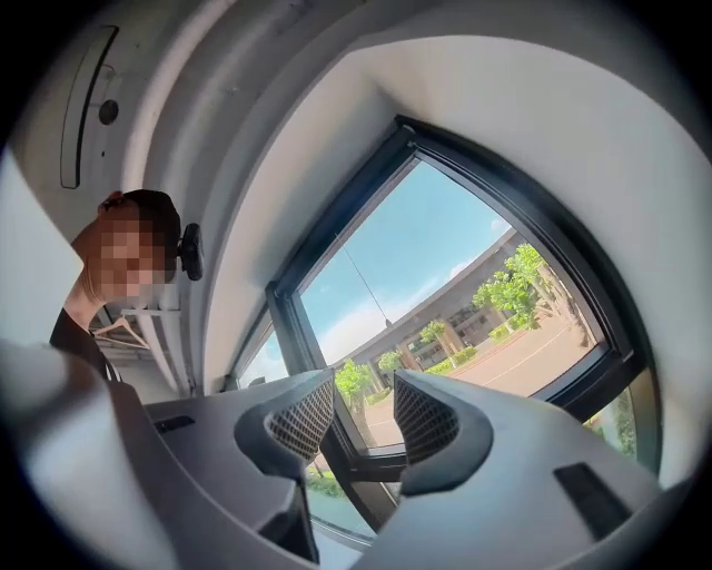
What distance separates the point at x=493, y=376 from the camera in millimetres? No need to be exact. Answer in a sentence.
The point at x=493, y=376 sits about 319 mm away.

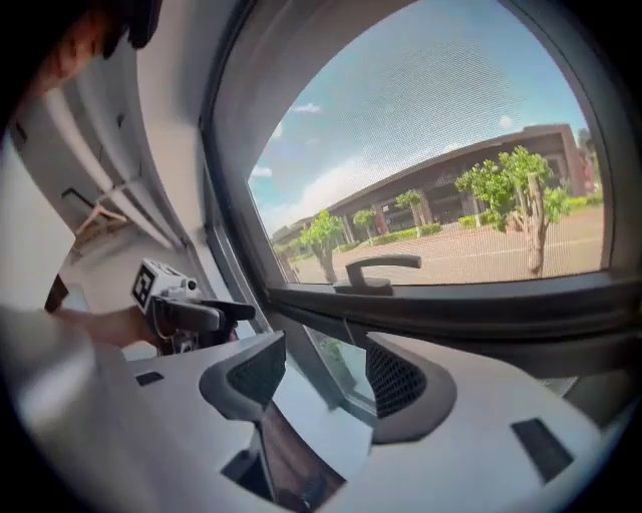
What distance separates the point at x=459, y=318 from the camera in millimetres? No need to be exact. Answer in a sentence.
The point at x=459, y=318 sits about 129 mm away.

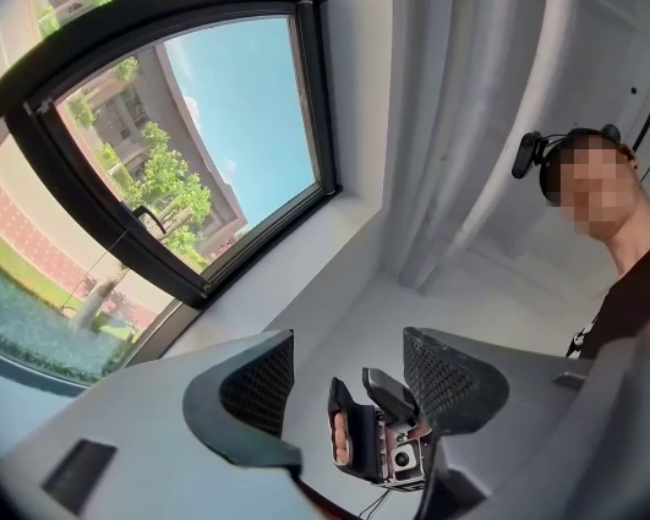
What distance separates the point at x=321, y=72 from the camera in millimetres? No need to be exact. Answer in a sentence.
The point at x=321, y=72 sits about 425 mm away.

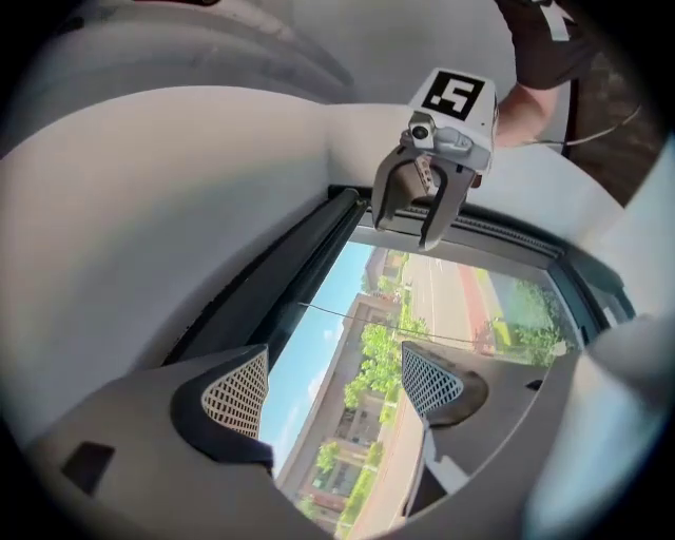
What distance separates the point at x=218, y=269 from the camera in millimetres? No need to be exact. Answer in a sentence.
The point at x=218, y=269 sits about 185 mm away.

